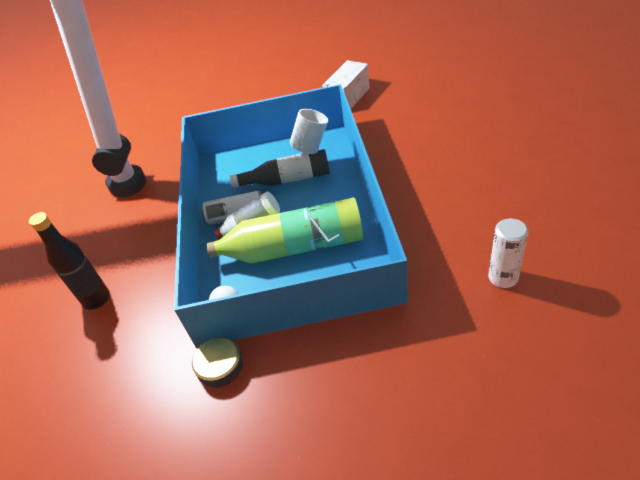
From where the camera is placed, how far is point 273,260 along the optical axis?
1091 mm

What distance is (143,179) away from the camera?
1.318 m

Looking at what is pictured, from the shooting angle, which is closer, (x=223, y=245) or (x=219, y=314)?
(x=219, y=314)

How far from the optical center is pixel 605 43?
1491mm

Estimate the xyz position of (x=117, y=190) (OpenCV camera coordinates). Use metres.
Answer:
(-0.494, -0.121, 1.288)

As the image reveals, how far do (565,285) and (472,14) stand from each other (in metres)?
1.121

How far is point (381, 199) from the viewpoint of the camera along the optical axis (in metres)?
1.001

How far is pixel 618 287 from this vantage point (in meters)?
0.937

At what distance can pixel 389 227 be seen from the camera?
0.970 m

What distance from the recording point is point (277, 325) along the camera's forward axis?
96.1 centimetres

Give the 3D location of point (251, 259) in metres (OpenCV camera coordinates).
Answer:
(-0.136, 0.039, 1.050)

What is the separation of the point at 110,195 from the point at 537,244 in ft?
3.281

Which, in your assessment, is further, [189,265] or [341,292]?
[189,265]

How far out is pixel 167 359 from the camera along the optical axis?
96.3 cm

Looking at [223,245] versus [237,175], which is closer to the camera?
[223,245]

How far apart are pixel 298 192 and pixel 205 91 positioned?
59.8 cm

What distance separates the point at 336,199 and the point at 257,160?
26.4 cm
